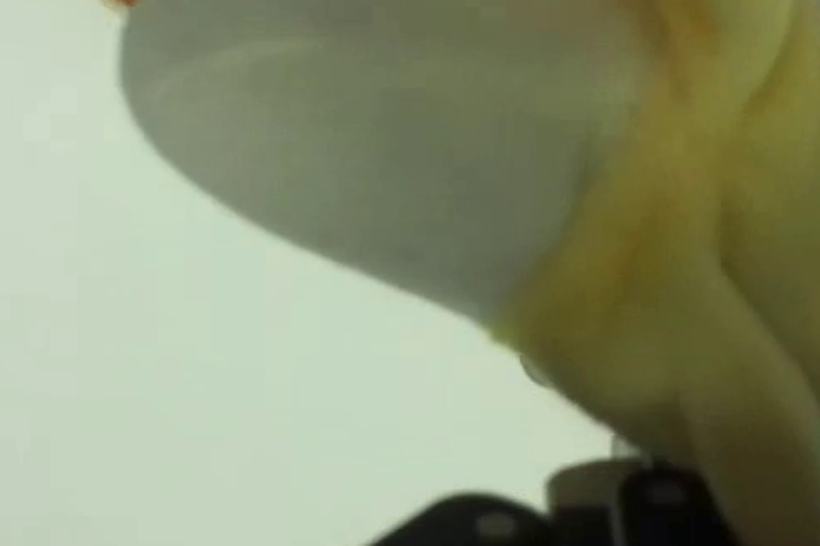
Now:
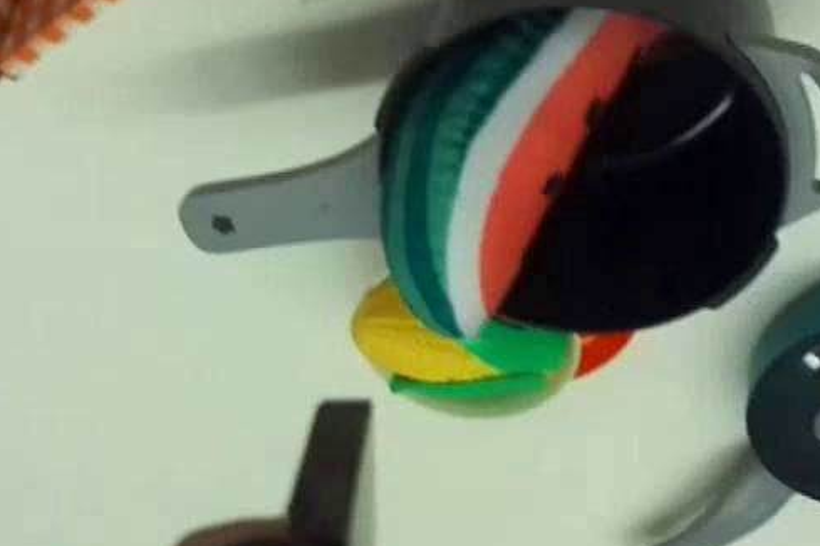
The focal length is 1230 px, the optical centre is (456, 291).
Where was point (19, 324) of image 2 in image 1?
[295, 446]
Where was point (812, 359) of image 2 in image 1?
out of view
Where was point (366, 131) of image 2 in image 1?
hidden
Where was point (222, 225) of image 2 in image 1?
hidden
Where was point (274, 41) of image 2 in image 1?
hidden
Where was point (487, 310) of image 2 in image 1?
out of view
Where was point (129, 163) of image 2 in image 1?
hidden
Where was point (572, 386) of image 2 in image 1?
out of view
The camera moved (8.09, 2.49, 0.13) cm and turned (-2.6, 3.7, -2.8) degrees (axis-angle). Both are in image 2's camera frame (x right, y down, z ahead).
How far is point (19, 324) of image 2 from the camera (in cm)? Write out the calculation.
Same point in image 1: (295, 446)
Lens distortion: small
Without the rotation = (295, 446) rotated by (2.6, -3.7, 2.8) degrees = (208, 381)
Parallax in x = 208 - 19 = 189 px
Pixels from centre = 208 - 456 = -248 px
Depth = (focal length × move right - pixels from centre × move ahead) / parallax = (1230 × 8.09 - (-248) × 0.13) / 189 = (9950.7 - (-32.24)) / 189 = 9982.94 / 189 = 52.8 cm
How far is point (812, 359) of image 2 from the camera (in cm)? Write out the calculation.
Same point in image 1: out of view, so can't triangulate
Estimated depth ≈ 44.5 cm
